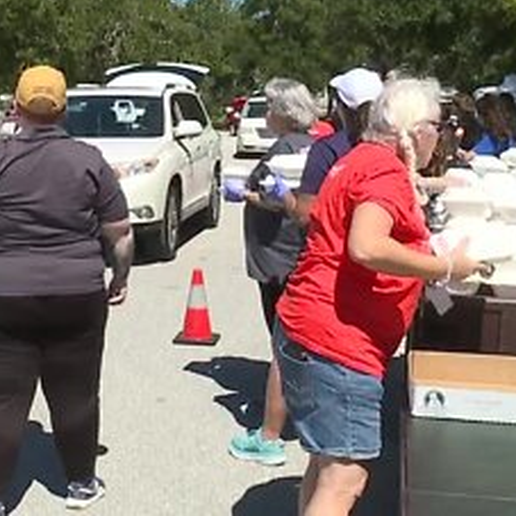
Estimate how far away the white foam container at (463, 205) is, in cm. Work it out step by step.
Opposite edges: (440, 202), (492, 204)
True size ≈ 21.0 cm
Size in pixels = √((492 − 440)² + (204 − 202)²) = 52 px
Focal length ≈ 1190 px
Depth = focal length × true size / size in pixels = 1190 × 21.0 / 52 = 480.6 cm
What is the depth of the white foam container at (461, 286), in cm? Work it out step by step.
Opposite edges: (446, 288), (482, 279)
True size ≈ 14.0 cm
Size in pixels = √((482 − 446)² + (288 − 279)²) = 37 px
Depth = focal length × true size / size in pixels = 1190 × 14.0 / 37 = 450.3 cm
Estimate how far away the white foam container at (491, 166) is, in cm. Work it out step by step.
Opposite edges: (471, 169), (504, 162)
True size ≈ 17.8 cm
Size in pixels = √((504 − 471)² + (169 − 162)²) = 34 px
Depth = focal length × true size / size in pixels = 1190 × 17.8 / 34 = 623.0 cm
